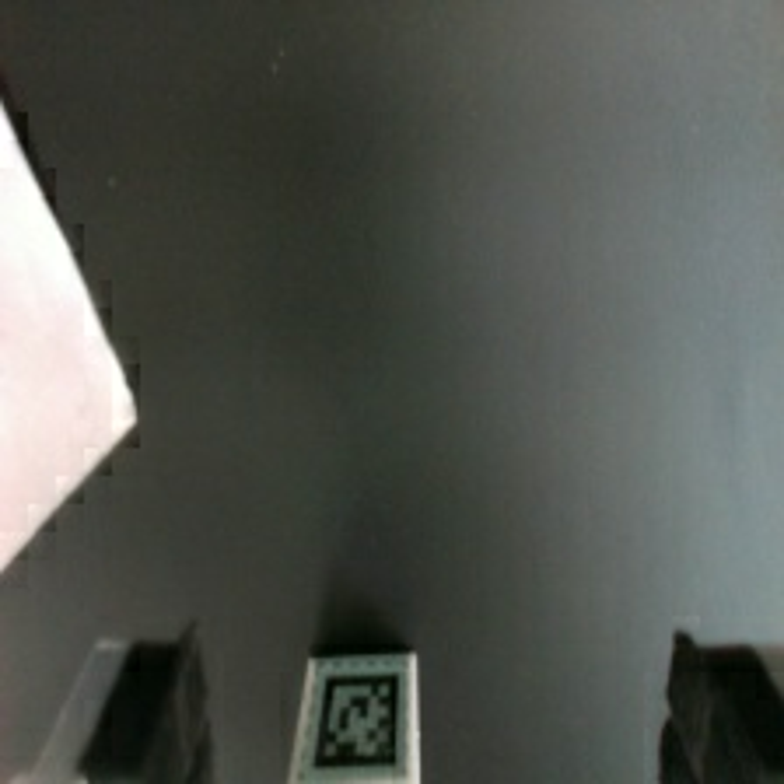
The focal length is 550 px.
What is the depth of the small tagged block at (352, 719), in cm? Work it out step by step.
True span ≈ 3.1 cm
Endpoints: (299, 719), (418, 719)
Apparent span = 418 − 299 = 119 px
Depth = focal length × true span ÷ apparent span = 550 × 3.1 ÷ 119 = 14.3 cm
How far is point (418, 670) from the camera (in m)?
0.16
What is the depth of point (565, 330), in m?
0.14
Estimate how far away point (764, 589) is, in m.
0.15
